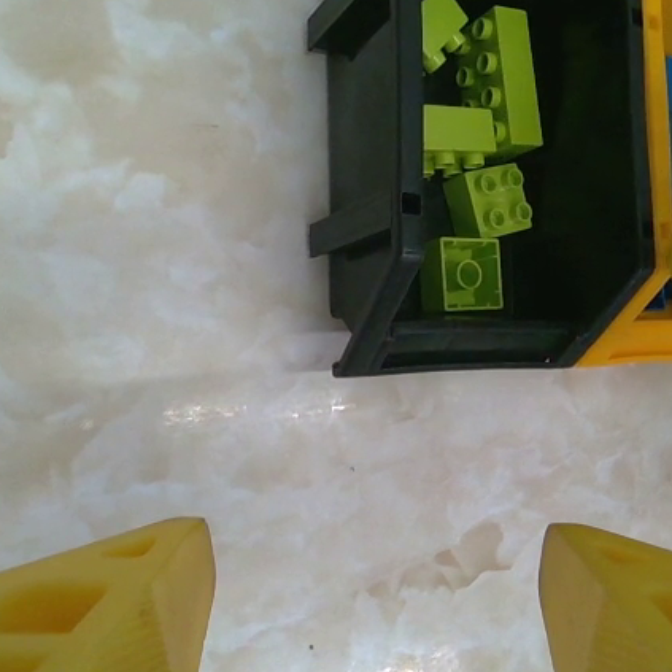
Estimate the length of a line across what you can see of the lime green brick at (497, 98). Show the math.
Physical size ~ 6.6 cm
Opposite edges: (487, 12), (505, 159)
Size in pixels = sqrt((505 - 487)**2 + (159 - 12)**2) = 148 px
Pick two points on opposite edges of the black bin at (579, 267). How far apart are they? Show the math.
Physical size ~ 13.0 cm
Opposite edges: (330, 159), (645, 144)
Size in pixels = sqrt((645 - 330)**2 + (159 - 144)**2) = 315 px
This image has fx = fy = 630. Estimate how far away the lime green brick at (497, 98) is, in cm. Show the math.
Distance from the camera = focal length * physical size / size in pixels = 630 * 6.6 / 148 = 28.1 cm
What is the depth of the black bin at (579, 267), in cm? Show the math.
Distance from the camera = focal length * physical size / size in pixels = 630 * 13.0 / 315 = 26.0 cm
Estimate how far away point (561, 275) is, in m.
0.284
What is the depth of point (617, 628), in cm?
6.8
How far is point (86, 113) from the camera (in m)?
0.228
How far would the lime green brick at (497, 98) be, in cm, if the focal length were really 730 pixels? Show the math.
Distance from the camera = focal length * physical size / size in pixels = 730 * 6.6 / 148 = 32.6 cm
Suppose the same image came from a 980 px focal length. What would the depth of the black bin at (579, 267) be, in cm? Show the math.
Distance from the camera = focal length * physical size / size in pixels = 980 * 13.0 / 315 = 40.4 cm
